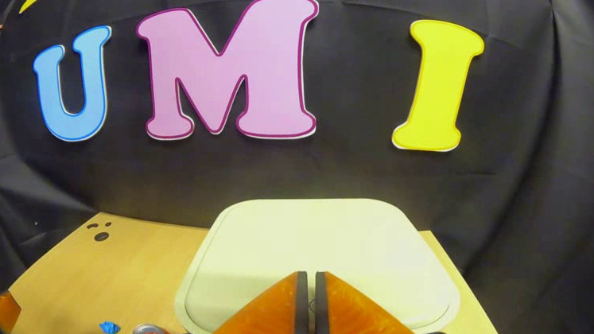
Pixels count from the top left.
The camera is separated from pixel (x=409, y=207) by 0.548m.
Out of pixel (x=140, y=207) and pixel (x=429, y=37), closest to the camera is pixel (x=429, y=37).
In this image, the depth of pixel (x=409, y=12) is roughly 0.336m.
In camera coordinates, pixel (x=489, y=305) has a depth of 0.486m.
Pixel (x=217, y=245) appears at a camera distance of 0.207m.
